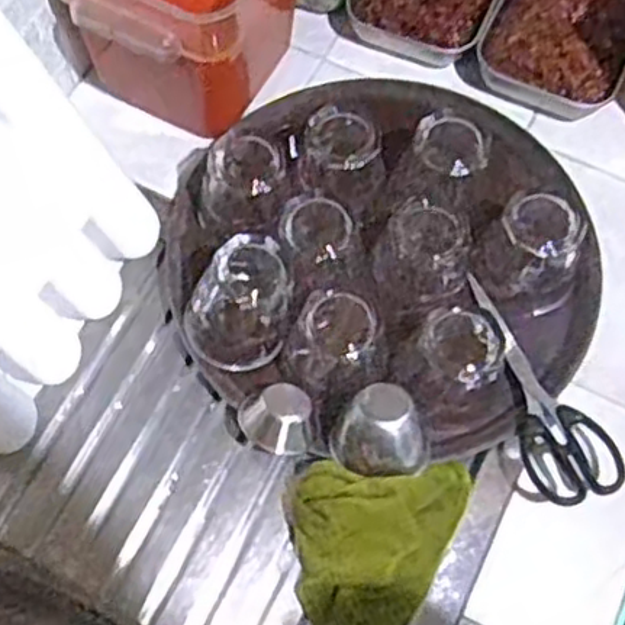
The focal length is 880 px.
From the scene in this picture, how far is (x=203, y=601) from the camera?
638 mm

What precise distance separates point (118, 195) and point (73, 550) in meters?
0.27

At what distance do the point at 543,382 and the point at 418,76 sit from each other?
0.31 m

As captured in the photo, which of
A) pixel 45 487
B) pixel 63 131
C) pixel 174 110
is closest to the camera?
pixel 63 131

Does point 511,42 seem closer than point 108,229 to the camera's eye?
No

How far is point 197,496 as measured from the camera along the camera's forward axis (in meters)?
0.67

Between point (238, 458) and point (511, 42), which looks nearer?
point (238, 458)

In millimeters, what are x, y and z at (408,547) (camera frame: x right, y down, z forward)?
(67, 166, 638)

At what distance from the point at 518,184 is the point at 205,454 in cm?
35.0

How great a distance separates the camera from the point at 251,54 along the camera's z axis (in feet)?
2.62

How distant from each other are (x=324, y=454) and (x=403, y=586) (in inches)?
4.20

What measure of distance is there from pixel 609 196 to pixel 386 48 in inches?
9.67

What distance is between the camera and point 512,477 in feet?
2.22

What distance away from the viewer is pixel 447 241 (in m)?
0.68

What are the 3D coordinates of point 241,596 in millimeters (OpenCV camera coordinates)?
(-52, 204, 641)

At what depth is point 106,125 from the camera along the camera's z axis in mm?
784

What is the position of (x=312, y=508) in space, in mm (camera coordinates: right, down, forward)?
(-1, 136, 621)

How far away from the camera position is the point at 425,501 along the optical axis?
642mm

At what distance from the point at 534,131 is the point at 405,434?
0.32 metres

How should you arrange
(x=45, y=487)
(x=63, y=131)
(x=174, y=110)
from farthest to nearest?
(x=174, y=110)
(x=45, y=487)
(x=63, y=131)

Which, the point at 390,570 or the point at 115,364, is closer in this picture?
the point at 390,570

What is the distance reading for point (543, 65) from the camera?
787mm

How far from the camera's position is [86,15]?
66.0cm
